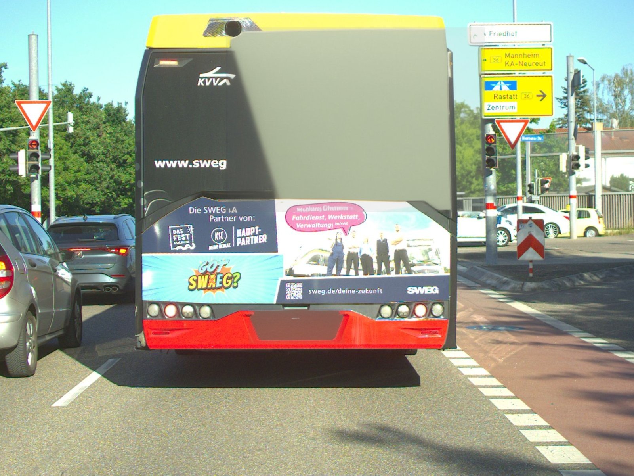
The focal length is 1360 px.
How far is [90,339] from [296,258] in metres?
5.10

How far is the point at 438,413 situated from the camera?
1013cm

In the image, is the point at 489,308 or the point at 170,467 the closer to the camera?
the point at 170,467

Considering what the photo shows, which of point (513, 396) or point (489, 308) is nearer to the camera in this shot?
point (513, 396)

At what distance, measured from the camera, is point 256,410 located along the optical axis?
10.3 m

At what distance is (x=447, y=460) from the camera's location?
326 inches

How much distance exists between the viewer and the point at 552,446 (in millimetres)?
8714

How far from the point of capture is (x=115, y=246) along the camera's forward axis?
2093 cm

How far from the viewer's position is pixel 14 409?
410 inches

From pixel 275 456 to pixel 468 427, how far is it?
1.73 meters

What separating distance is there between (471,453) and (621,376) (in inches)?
162

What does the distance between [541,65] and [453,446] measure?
2433cm

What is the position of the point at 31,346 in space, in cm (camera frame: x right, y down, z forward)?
(-256, 97, 1216)

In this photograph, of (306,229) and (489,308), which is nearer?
(306,229)

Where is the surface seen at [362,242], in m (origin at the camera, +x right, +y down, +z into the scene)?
(0.35, 0.03, 10.56)

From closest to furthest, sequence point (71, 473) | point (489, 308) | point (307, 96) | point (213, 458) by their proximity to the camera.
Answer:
1. point (71, 473)
2. point (213, 458)
3. point (307, 96)
4. point (489, 308)

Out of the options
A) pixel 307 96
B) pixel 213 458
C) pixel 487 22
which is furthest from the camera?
pixel 487 22

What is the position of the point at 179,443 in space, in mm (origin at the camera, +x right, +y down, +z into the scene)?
(-902, 1336, 8897)

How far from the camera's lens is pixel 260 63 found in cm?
1042

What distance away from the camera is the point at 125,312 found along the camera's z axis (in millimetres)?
19670

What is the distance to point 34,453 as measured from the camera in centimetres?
851

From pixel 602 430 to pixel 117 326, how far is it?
9320 millimetres

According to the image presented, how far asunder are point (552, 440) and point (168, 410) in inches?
117
